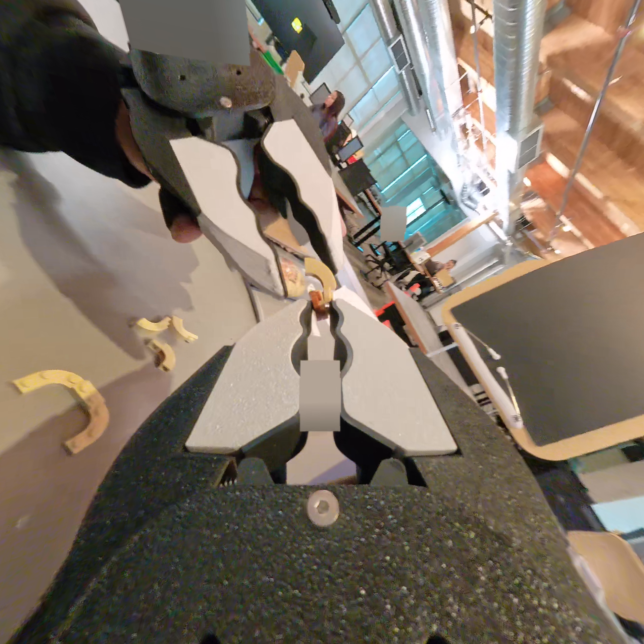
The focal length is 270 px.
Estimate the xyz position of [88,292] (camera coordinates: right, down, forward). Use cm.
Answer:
(-16.3, -2.1, 18.9)

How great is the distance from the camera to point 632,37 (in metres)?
2.502

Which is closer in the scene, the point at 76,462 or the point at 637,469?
the point at 76,462

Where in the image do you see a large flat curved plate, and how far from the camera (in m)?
[84, 389], 0.154 m

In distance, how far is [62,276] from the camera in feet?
0.595

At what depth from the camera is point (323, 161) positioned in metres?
0.155

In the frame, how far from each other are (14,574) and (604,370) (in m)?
0.693

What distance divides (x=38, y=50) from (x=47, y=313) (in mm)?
164

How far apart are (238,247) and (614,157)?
546.0cm

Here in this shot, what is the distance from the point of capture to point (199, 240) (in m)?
0.313

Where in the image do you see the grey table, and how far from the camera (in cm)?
[69, 265], 18.8 cm

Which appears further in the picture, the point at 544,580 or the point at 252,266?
the point at 252,266

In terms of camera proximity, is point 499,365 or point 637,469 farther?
point 637,469

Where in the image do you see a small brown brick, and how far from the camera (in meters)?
(319, 300), 0.134 meters

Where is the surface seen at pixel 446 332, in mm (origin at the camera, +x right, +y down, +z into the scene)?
(1534, 130, 3327)

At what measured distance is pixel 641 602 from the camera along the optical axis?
46.31 inches

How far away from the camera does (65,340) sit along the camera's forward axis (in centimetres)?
16.5

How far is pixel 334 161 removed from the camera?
3559 millimetres

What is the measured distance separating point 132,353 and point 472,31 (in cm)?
612.1

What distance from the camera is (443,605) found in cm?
3.9
